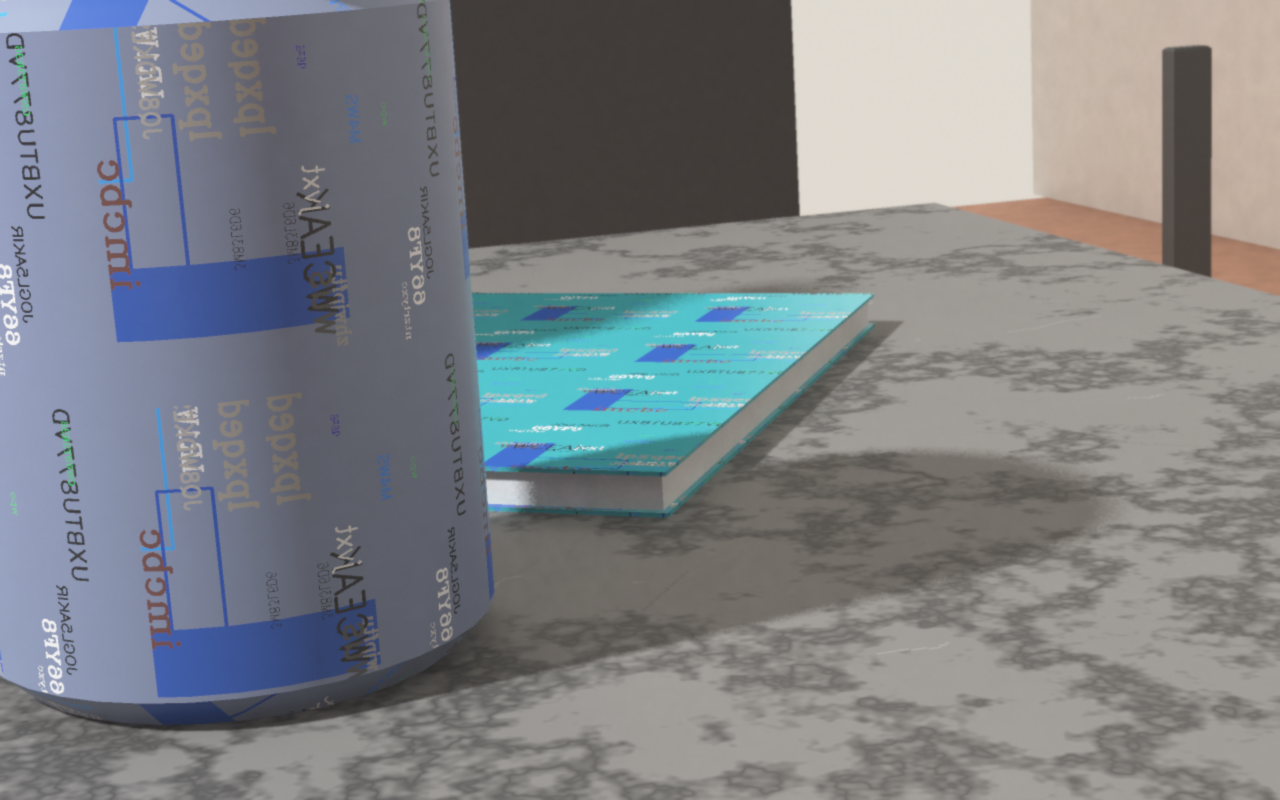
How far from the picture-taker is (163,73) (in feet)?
1.016

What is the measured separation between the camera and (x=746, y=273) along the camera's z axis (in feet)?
2.386

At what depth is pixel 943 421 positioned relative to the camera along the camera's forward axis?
0.506m

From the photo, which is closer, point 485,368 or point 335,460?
point 335,460

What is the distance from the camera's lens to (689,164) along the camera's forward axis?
104.1 centimetres

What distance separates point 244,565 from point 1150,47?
4849mm

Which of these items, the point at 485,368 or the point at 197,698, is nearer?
the point at 197,698

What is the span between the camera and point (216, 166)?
1.031 feet

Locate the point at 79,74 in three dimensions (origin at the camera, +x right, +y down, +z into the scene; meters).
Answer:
(-0.083, -0.048, 0.310)

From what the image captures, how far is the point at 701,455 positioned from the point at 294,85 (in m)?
0.173

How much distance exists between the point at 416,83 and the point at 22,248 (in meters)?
0.066

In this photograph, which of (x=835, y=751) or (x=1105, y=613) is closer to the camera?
(x=835, y=751)

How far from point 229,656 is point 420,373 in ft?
0.178

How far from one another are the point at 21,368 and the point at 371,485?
0.186 ft

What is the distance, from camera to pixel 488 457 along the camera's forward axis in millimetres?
457

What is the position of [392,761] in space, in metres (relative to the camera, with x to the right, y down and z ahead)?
(-0.038, 0.055, 0.319)

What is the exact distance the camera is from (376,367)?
333 millimetres

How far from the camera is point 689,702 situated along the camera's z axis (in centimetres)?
33.6

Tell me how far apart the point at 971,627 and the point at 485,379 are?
0.666ft

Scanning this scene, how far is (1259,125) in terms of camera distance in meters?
4.550

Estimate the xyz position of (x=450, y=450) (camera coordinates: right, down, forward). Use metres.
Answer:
(-0.032, 0.008, 0.350)

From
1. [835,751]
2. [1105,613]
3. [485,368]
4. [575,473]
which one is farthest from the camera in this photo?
[485,368]

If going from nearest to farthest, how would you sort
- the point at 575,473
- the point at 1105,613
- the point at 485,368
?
1. the point at 1105,613
2. the point at 575,473
3. the point at 485,368
